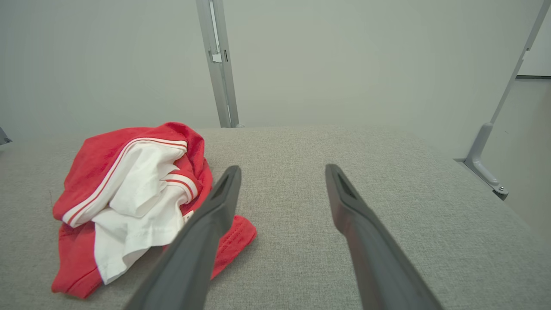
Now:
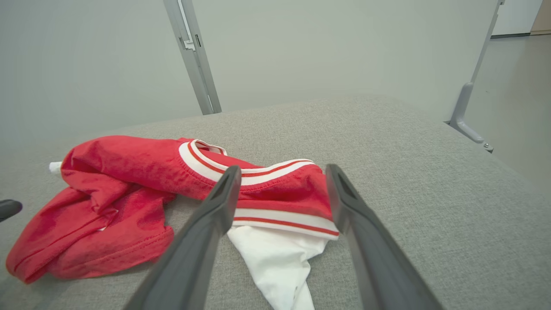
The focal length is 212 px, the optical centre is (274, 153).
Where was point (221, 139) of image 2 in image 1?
[238, 156]
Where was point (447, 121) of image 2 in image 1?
[463, 159]
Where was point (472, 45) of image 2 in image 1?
[495, 87]
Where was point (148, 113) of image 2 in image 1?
[168, 117]
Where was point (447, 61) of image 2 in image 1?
[468, 100]
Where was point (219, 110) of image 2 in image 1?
[237, 124]
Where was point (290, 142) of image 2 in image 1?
[305, 168]
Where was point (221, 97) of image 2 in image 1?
[240, 110]
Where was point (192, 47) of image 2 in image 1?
[219, 61]
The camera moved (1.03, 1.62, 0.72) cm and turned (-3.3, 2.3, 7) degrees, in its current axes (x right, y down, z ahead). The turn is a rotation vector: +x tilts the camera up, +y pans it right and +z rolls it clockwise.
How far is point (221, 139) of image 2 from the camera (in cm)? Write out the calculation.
Match in image 1: (238, 156)
Lens distortion: small
Without the rotation = (238, 156) rotated by (3.3, -2.3, -7) degrees = (229, 149)
Parallax in y = 149 - 139 = 10 px
Pixels from centre = 149 - 153 = -4 px
Depth = (focal length * move down - pixels from centre * move ahead) / parallax = (212 * 1.62 - (-4) * 0.72) / 10 = (343.44 - (-2.88)) / 10 = 346.32 / 10 = 34.6 cm
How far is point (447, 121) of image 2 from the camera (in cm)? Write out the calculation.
Match in image 1: (463, 159)
Lens distortion: too large to triangulate
Estimated depth: about 88.6 cm
